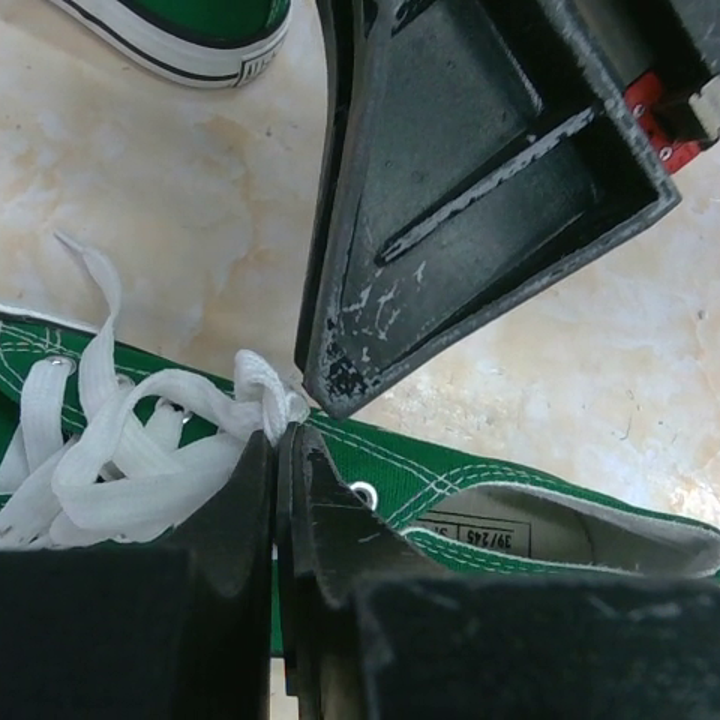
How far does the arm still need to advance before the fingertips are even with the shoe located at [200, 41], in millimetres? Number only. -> 155
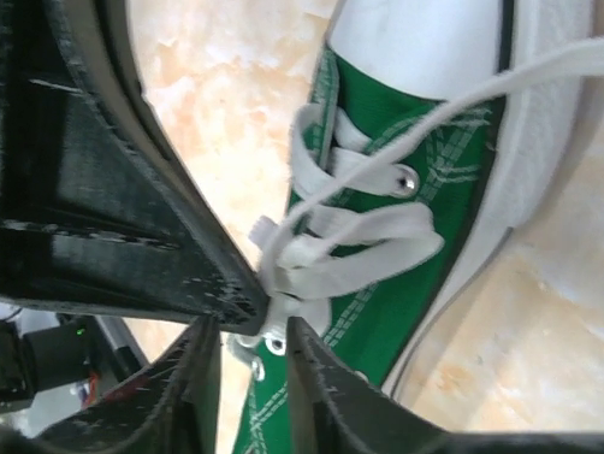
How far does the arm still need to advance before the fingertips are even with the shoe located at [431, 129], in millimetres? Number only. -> 36
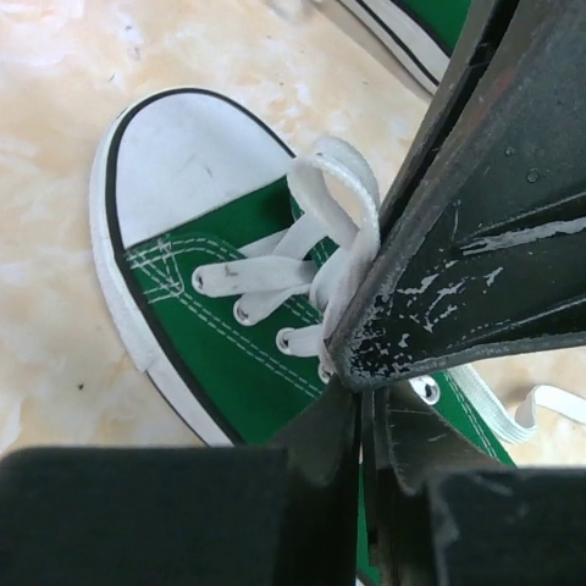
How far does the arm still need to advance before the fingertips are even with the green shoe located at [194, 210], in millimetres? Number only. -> 52
